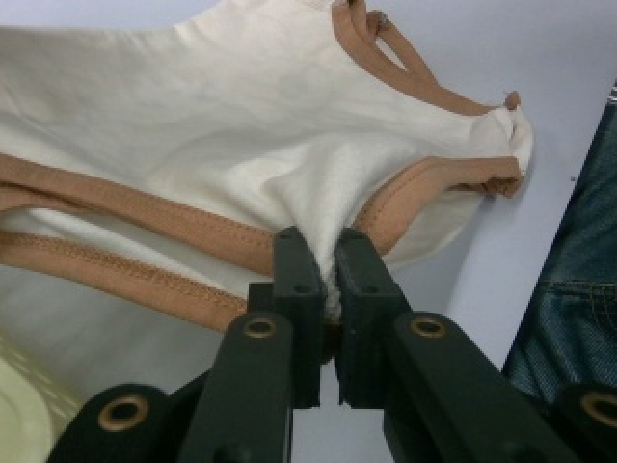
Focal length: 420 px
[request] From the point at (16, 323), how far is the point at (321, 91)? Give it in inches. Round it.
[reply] About 8 in apart.
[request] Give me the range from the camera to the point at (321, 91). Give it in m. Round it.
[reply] About 0.24 m from the camera.
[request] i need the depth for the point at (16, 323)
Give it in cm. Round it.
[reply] I'd estimate 18 cm.
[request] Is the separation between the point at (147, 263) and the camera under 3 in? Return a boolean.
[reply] false
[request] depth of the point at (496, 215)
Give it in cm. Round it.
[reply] About 21 cm from the camera.
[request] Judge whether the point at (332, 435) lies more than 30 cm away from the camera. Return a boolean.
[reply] false
